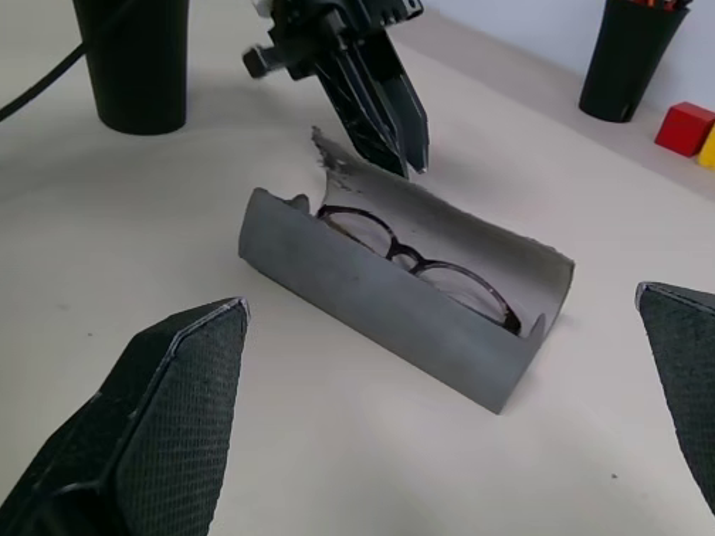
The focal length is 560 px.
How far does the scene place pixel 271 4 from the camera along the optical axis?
0.954 ft

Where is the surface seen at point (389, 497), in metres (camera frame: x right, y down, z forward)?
(0.012, 0.084, 0.203)

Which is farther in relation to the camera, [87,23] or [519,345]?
[87,23]

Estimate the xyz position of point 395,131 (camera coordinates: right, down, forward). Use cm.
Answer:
(2.2, -7.6, 31.3)

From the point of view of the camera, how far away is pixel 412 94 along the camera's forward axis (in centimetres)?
32.7

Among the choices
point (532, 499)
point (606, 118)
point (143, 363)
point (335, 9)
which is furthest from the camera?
point (606, 118)

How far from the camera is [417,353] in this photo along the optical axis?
0.835ft

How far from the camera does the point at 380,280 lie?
0.837 feet

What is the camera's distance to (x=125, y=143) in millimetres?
390

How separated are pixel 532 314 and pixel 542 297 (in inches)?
0.54

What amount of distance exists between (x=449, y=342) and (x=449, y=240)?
0.089 m

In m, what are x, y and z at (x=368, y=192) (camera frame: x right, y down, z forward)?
(0.007, -0.044, 0.331)

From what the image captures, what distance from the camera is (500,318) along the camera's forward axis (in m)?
0.282

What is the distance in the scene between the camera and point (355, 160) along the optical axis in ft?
1.078

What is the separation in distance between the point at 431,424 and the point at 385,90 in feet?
0.625

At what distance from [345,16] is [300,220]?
10.5 cm

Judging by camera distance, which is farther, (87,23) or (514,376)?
(87,23)

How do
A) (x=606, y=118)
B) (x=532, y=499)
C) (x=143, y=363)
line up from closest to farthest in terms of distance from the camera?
(x=143, y=363)
(x=532, y=499)
(x=606, y=118)

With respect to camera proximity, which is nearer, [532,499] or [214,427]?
[214,427]

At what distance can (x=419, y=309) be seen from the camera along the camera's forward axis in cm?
24.8

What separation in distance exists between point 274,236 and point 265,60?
3.85 inches

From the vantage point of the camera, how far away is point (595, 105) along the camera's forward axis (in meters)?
0.606

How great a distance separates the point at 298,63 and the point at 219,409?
0.254m
